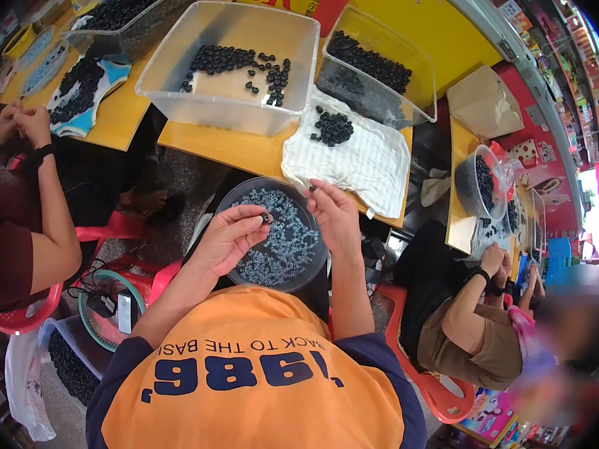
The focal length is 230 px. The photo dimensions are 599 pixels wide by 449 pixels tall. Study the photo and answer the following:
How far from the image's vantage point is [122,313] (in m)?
0.473

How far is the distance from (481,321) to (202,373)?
0.624 m

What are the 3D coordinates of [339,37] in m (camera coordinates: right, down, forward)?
(0.118, -0.534, 0.492)

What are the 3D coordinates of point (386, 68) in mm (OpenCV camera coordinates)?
(268, -473, 549)

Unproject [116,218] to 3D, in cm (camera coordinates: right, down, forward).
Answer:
(-53.1, -1.4, 51.6)

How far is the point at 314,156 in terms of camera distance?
0.483 m

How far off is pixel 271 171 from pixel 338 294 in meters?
0.270

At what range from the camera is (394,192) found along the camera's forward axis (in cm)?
54.1

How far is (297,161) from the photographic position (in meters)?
0.472

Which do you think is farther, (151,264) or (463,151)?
(151,264)

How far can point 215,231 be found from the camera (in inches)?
12.29

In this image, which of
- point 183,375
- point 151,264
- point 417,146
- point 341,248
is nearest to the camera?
point 183,375

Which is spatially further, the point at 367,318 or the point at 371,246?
the point at 371,246

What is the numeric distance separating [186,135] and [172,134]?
3.2 cm

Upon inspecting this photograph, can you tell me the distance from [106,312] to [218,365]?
52.9 centimetres

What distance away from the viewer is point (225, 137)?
43.8 cm

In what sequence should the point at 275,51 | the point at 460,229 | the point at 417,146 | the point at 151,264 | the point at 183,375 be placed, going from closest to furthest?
1. the point at 183,375
2. the point at 275,51
3. the point at 460,229
4. the point at 151,264
5. the point at 417,146

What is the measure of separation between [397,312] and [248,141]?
76.1cm

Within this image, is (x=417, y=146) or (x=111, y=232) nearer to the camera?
(x=111, y=232)

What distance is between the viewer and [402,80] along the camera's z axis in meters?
0.558

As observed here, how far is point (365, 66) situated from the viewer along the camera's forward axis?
1.777 ft

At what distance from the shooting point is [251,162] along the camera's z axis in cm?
44.4

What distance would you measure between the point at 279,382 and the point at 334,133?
0.476 metres
